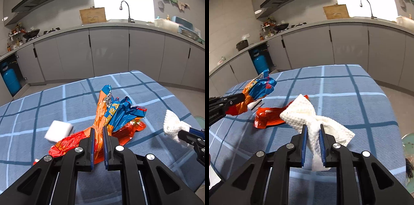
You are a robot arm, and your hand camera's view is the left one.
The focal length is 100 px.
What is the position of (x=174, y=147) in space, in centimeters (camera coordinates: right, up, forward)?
(17.8, -10.7, 18.2)

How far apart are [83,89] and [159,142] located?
302 millimetres

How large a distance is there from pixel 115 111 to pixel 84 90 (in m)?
0.248

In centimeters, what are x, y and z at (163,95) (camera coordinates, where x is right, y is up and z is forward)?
(22.5, 2.8, 32.5)

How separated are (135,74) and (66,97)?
0.326 meters

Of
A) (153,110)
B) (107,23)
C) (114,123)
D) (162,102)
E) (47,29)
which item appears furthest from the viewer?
(47,29)

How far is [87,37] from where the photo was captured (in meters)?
0.933

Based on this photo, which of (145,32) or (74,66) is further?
(74,66)

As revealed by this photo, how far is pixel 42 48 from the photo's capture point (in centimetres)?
102.9

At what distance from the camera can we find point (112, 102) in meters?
0.144

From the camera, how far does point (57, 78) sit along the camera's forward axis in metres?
1.348

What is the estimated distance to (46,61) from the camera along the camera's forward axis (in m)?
1.163

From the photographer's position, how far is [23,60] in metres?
1.128

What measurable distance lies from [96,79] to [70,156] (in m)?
0.371

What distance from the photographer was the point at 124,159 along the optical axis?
6.4 cm

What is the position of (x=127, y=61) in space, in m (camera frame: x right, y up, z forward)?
(0.297, 0.472, 1.080)

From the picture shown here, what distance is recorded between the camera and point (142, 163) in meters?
0.065

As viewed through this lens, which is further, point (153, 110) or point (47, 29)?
point (47, 29)

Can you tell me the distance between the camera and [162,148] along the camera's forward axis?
0.614 ft

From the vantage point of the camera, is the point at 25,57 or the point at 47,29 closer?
the point at 25,57

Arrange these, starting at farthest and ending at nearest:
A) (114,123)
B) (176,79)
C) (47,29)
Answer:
1. (47,29)
2. (176,79)
3. (114,123)

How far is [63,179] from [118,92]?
320mm

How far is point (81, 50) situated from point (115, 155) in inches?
47.09
